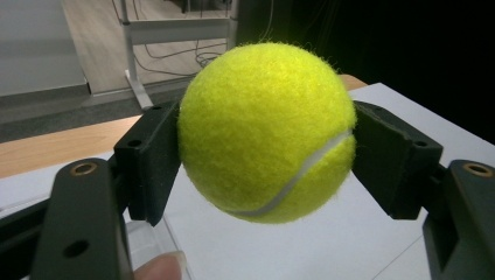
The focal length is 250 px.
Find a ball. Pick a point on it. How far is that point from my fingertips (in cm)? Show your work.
Where the fingertips would meet: pixel (258, 129), depth: about 10.8 cm
Ball: pixel (265, 132), depth: about 8.0 cm
Forward = object depth - fingertip depth = 8.0 - 10.8 = -2.8 cm
Right of the fingertips: about 0.1 cm
Down from the fingertips: about 0.2 cm
Total distance = sqrt(forward^2 + right^2 + down^2) = sqrt((-2.8)^2 + 0.1^2 + 0.2^2) = 2.8 cm
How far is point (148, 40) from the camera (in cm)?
165.8
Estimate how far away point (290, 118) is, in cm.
8.0
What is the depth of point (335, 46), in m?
1.522
